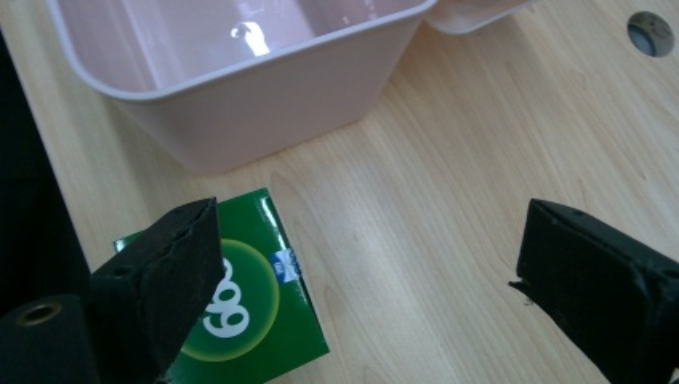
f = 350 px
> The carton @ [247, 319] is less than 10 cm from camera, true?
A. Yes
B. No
B. No
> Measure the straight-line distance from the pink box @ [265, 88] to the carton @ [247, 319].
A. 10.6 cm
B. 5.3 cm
A. 10.6 cm
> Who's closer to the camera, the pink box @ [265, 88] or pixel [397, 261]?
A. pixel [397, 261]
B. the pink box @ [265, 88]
B. the pink box @ [265, 88]
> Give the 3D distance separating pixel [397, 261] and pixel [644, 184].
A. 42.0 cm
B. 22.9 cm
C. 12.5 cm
B. 22.9 cm
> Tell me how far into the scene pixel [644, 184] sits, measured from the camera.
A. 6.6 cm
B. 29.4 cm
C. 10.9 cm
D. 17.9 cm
B. 29.4 cm
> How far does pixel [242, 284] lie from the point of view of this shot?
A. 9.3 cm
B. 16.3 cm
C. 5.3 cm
B. 16.3 cm
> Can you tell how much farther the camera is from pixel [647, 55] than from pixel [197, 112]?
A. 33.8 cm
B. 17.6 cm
B. 17.6 cm
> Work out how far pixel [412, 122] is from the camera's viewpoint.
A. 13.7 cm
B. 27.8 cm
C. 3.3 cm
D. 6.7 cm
B. 27.8 cm
